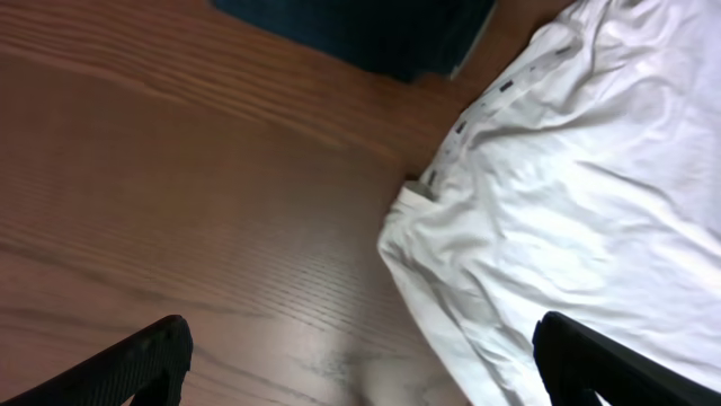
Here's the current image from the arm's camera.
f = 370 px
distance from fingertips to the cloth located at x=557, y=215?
The cloth located at x=557, y=215 is 12.6 in away.
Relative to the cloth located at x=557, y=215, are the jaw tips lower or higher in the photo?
The jaw tips are lower in the photo.
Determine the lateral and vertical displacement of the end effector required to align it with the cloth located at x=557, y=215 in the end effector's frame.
You'd move 7.4 in to the right and 3.7 in down.
